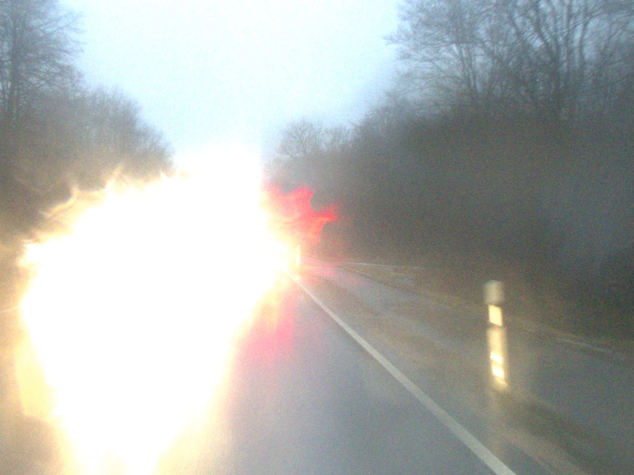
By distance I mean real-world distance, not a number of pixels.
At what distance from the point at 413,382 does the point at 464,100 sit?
2601 centimetres

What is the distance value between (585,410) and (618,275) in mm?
16504

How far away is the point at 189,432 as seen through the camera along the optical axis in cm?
680

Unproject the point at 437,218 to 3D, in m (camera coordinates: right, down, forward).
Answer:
(6.02, -0.90, 44.05)

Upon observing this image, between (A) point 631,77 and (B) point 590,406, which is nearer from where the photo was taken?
(B) point 590,406

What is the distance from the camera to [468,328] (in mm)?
8981

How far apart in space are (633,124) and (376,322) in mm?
10580

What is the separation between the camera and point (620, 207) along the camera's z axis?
2258cm

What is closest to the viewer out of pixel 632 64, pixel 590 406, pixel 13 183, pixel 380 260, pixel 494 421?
pixel 494 421

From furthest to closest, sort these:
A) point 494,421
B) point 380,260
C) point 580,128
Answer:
point 380,260, point 580,128, point 494,421

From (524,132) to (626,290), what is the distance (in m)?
12.1

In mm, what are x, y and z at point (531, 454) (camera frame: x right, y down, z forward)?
(1638, 1583, 6763)

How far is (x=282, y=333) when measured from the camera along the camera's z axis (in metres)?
23.7

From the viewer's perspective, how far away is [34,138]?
3925cm

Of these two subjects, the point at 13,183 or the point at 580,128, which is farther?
the point at 13,183

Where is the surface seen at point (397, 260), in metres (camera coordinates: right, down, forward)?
(5.32, 1.45, 58.35)

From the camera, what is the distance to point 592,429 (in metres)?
7.56

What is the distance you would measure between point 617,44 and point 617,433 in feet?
52.8

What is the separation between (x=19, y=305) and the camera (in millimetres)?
20260

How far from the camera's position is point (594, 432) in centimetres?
743

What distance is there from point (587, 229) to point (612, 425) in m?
26.4

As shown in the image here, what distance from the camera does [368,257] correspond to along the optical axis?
5949 cm

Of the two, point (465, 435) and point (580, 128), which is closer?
point (465, 435)
